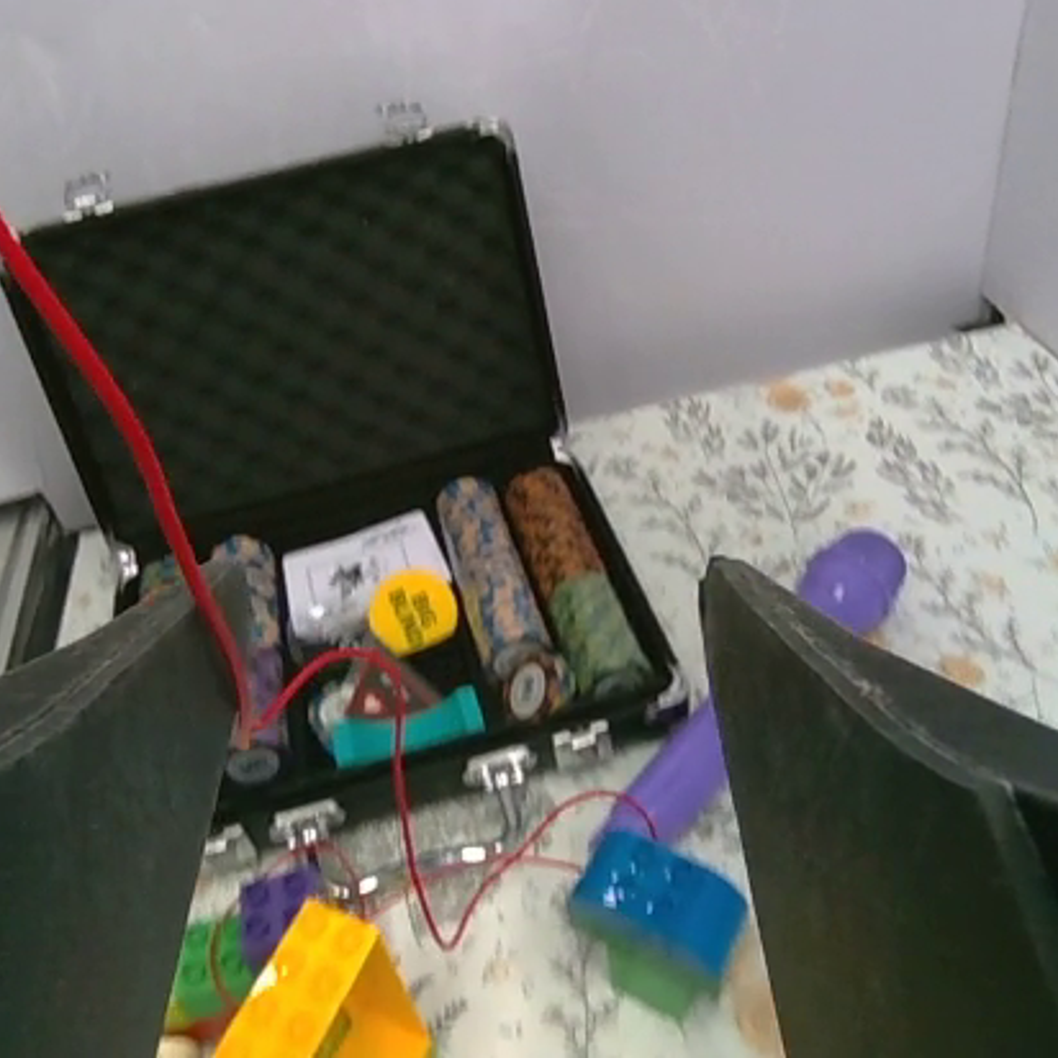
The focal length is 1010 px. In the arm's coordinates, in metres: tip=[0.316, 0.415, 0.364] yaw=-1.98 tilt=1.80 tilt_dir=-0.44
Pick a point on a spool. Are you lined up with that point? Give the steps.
Spool: at (496, 597)
Going straight down, the gripper lands: below the picture
Offset right in the picture ≈ -0.033 m
Offset up in the picture ≈ 0.284 m
Picture right, in the arm's axes = (cos(yaw), sin(yaw)) = (cos(-1.98), sin(-1.98)) = (-0.398, -0.917)
Picture up, in the arm's axes = (-sin(yaw), cos(yaw)) = (0.917, -0.398)
Move = offset right · picture right + offset up · picture up = -0.033 · (-0.398, -0.917) + 0.284 · (0.917, -0.398) = (0.274, -0.083) m
Goal = tip + move = (0.316, 0.415) + (0.274, -0.083) = (0.590, 0.332) m
Distance to move = √(0.274² + (-0.083)²) = 0.286 m
Lined up (within 0.02 m)? 0.286 ≥ 0.02, so no
